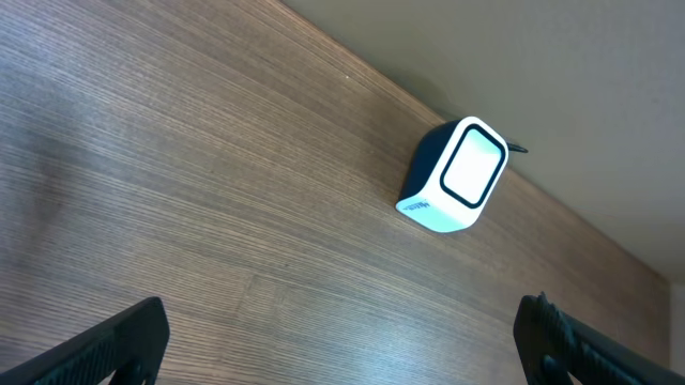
the surface at [623, 217] z distance from camera: 605 millimeters
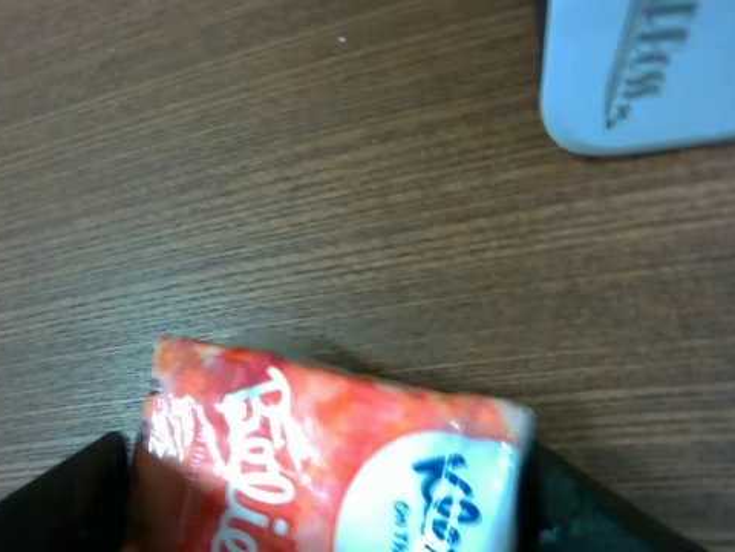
the surface at [654, 103] z distance from camera: 100 millimeters
